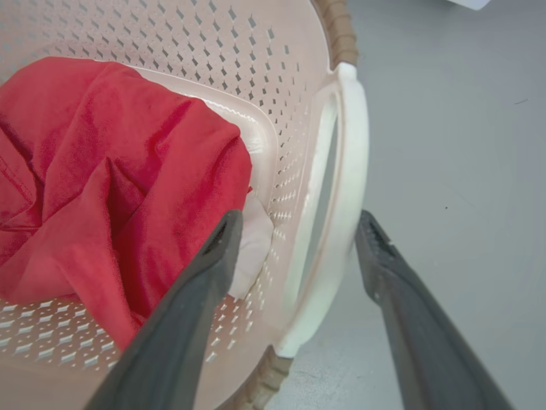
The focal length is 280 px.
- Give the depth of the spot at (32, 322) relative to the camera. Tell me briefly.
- 179 mm, roughly.
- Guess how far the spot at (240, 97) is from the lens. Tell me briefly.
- It's about 244 mm away.
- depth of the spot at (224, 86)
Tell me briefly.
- The spot at (224, 86) sits about 241 mm away.
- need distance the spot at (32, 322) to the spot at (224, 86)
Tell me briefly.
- Estimated: 214 mm.
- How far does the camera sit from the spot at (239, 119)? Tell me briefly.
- About 247 mm.
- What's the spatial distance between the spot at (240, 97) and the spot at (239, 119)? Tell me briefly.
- Approximately 19 mm.
